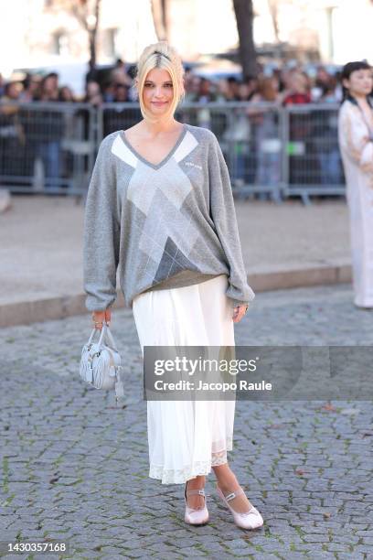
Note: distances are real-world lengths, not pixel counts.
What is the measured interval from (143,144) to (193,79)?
1422 cm

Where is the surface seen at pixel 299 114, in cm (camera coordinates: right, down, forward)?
(149, -217, 1652)

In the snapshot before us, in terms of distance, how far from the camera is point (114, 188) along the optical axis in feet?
15.7

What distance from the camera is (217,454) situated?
489 cm

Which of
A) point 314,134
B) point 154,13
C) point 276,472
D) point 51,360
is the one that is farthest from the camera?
point 154,13

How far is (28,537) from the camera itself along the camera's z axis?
4801 millimetres

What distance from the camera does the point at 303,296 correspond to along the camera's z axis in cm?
1055

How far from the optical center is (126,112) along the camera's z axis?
654 inches

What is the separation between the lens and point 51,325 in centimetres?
919

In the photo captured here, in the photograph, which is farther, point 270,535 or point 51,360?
point 51,360

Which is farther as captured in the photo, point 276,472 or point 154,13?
point 154,13

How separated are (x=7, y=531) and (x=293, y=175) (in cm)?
1233

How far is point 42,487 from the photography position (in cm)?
546

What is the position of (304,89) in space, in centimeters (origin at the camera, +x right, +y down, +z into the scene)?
(161, -259, 1705)

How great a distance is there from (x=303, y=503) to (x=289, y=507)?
8 cm

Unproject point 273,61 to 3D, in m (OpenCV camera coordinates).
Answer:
(2.16, -5.40, 31.06)

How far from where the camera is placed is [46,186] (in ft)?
56.9

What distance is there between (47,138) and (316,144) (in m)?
3.69

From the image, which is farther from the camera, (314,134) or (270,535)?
(314,134)

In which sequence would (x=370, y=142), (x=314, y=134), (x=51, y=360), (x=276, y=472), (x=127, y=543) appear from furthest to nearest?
(x=314, y=134)
(x=370, y=142)
(x=51, y=360)
(x=276, y=472)
(x=127, y=543)

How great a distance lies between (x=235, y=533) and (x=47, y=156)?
41.7 feet

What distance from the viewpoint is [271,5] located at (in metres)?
43.3

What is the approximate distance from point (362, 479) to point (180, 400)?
1206mm
